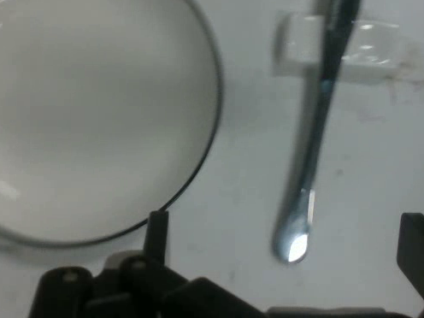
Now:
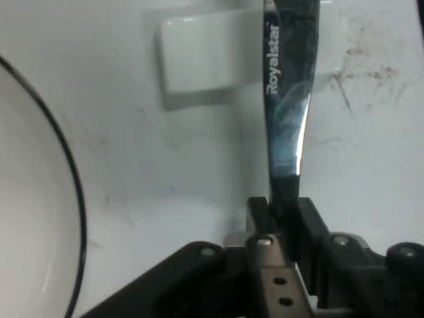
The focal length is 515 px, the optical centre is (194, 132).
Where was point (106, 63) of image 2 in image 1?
[246, 36]
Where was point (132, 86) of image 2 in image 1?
[258, 54]
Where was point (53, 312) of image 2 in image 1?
[173, 185]
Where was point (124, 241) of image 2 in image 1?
[229, 151]
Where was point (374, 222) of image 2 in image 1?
[398, 179]
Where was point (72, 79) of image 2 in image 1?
[222, 41]
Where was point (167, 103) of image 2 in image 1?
[275, 71]
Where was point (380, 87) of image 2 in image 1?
[417, 91]
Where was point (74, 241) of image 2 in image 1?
[198, 142]
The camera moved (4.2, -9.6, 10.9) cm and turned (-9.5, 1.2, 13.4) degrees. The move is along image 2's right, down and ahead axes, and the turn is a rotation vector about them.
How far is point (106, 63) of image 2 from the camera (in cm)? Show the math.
Match in image 1: (246, 36)
Lens distortion: small
Corrected for the turn = (246, 36) rotated by (9.5, -1.2, -13.4) degrees = (202, -64)
Shift in y = -64 − 63 = -127 px
Pixels from centre = -64 − 132 = -196 px
Depth = (focal length × move down − pixels from centre × move ahead) / shift = (515 × (-9.6) − (-196) × 10.9) / (-127) = (-4944 − (-2136.4)) / (-127) = -2807.6 / (-127) = 22.1 cm
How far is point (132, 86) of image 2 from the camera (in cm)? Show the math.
Match in image 1: (258, 54)
Lens distortion: small
Corrected for the turn = (258, 54) rotated by (9.5, -1.2, -13.4) degrees = (219, -48)
Shift in y = -48 − 86 = -134 px
Pixels from centre = -48 − 132 = -180 px
Depth = (focal length × move down − pixels from centre × move ahead) / shift = (515 × (-9.6) − (-180) × 10.9) / (-134) = (-4944 − (-1962)) / (-134) = -2982 / (-134) = 22.3 cm
